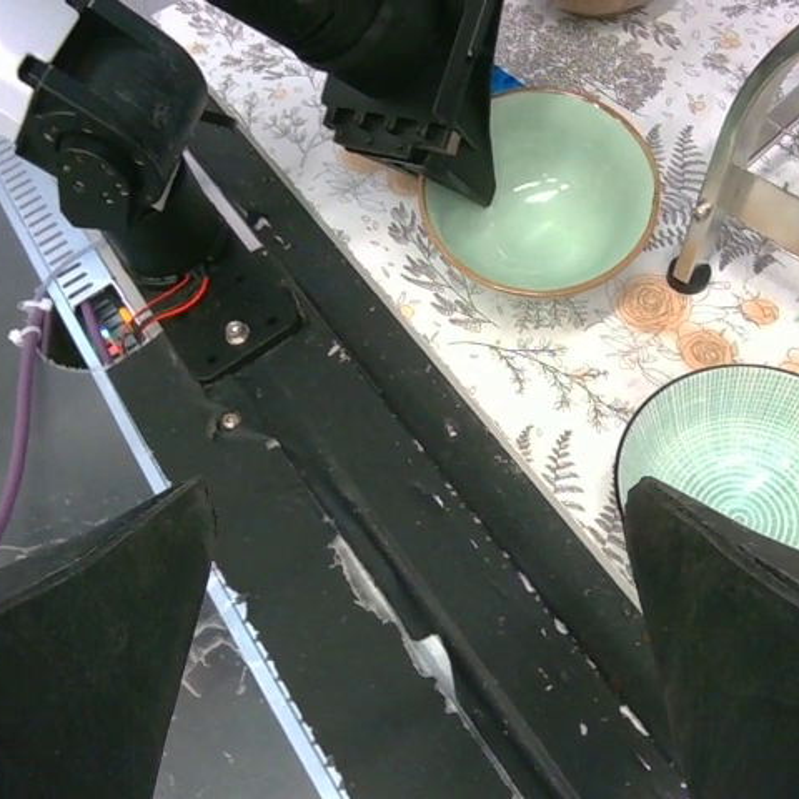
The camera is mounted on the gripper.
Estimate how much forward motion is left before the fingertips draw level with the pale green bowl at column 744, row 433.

Approximately 117 mm.

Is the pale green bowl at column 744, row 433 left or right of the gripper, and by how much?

147 mm to the right.

